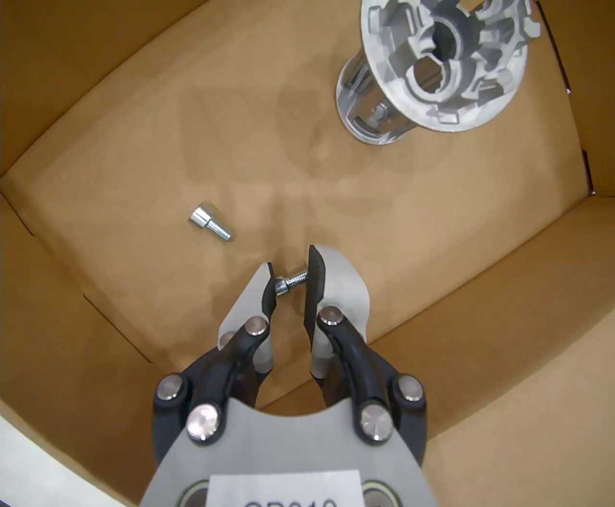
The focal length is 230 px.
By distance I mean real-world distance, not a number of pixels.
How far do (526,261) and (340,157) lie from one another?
0.442 feet

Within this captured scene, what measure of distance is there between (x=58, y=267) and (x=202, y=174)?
9.5cm

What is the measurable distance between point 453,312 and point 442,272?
0.082ft

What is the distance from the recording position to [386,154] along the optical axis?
0.123 meters

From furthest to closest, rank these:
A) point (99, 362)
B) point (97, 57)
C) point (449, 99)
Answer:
point (99, 362)
point (97, 57)
point (449, 99)

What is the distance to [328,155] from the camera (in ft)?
0.399

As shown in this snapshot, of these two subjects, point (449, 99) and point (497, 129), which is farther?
point (497, 129)

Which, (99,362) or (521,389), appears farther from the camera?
(99,362)

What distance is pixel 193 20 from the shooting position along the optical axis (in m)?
0.099

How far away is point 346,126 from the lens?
116 millimetres

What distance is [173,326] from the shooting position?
0.140 metres

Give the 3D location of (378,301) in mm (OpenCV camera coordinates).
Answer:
(51, 32, 146)

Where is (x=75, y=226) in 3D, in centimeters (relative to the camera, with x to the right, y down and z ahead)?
(-11.9, -1.3, 12.0)

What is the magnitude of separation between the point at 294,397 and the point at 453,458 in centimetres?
9.5

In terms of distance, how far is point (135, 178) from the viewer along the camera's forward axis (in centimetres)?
11.7

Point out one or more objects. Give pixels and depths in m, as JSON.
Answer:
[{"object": "small silver bolt", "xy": [289, 282], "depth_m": 0.131}, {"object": "grey cast metal hub", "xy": [433, 71], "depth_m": 0.066}]

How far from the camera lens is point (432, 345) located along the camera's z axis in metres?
0.130

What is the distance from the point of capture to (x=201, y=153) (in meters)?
0.117
